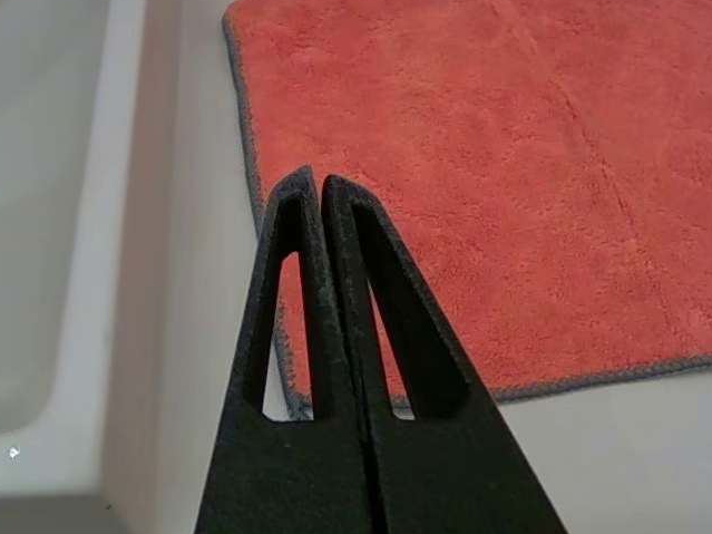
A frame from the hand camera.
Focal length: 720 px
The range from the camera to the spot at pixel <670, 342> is 26.6 cm.
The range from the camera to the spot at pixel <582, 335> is 26.5 cm.
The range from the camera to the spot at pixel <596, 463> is 24.7 cm.
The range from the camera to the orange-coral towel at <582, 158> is 30.0 cm.
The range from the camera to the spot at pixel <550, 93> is 31.4 cm.
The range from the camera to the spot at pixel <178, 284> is 26.9 cm.
